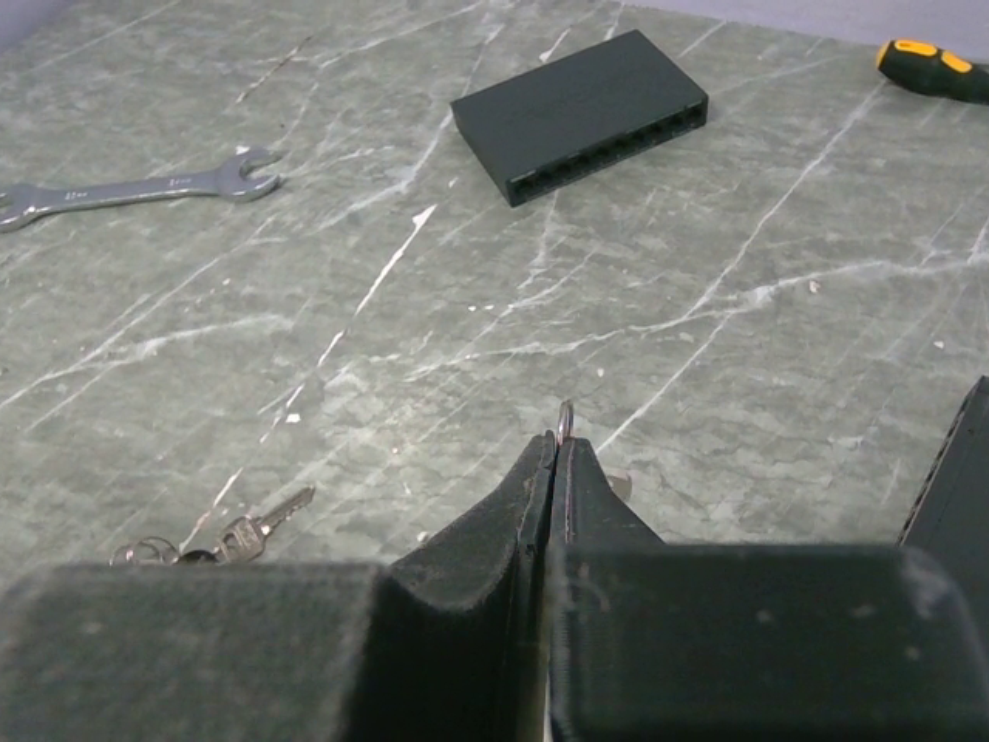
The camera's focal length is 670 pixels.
Give me the longest visible dimension of the labelled black box @ (597,107). 16.1 centimeters
How distant is the wrench @ (28,201) from the labelled black box @ (597,107)? 43.2 centimeters
How far back from the lens is the labelled black box @ (597,107)? 47.2 centimeters
How far from the camera would you say the wrench @ (28,201) is? 49.8 centimeters
